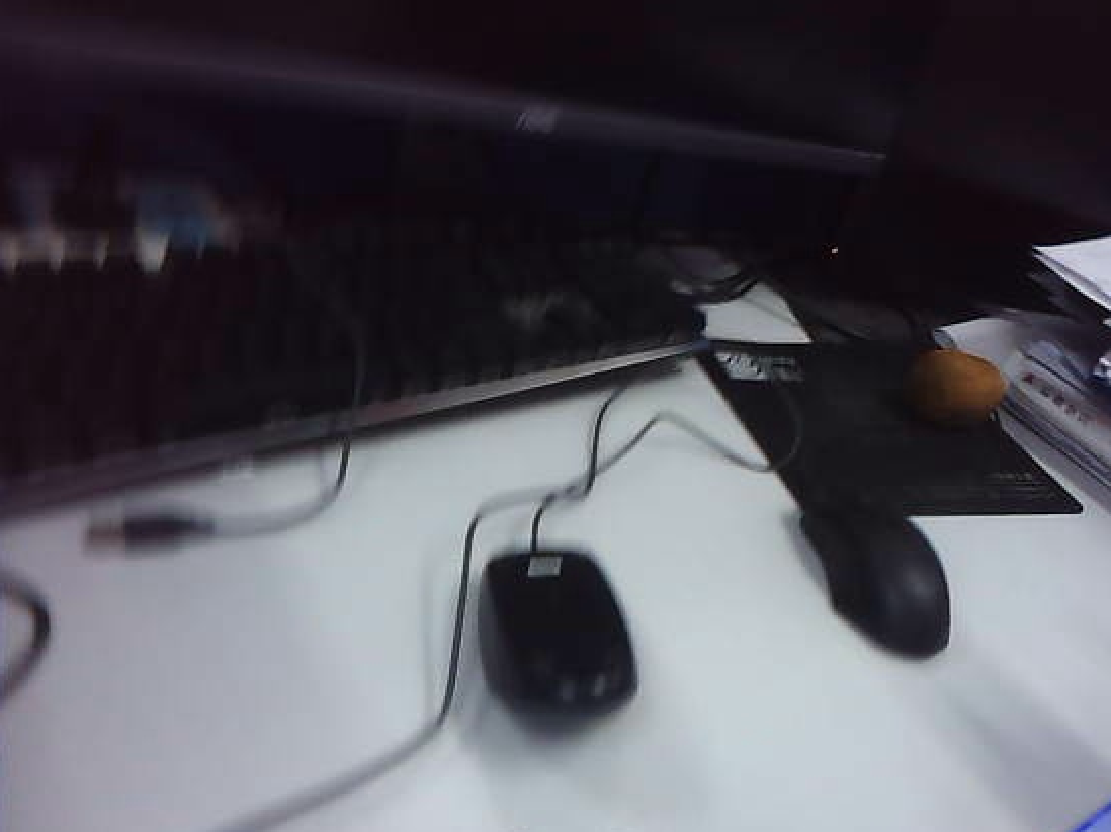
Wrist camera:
**Estimate the black mouse at x=889, y=588's real width, not how big it looks in the image. Answer in cm. Roughly is fine.**
It measures about 6 cm.

**how long is the thing, the black mouse at x=889, y=588
Answer in cm. Roughly is fine.**
Approximately 9 cm.

